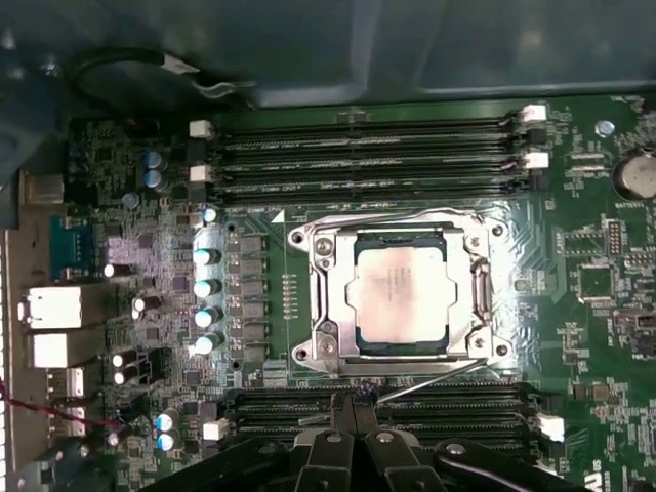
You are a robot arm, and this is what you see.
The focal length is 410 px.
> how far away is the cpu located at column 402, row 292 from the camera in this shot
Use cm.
About 19 cm.
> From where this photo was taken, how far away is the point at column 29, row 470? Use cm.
Roughly 17 cm from the viewpoint.
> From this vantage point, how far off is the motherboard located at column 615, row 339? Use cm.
Looks like 19 cm.
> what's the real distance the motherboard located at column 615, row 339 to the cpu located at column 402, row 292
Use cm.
I get 10 cm.
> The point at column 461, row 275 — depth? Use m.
About 0.19 m.
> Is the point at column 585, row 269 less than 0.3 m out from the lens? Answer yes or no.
yes
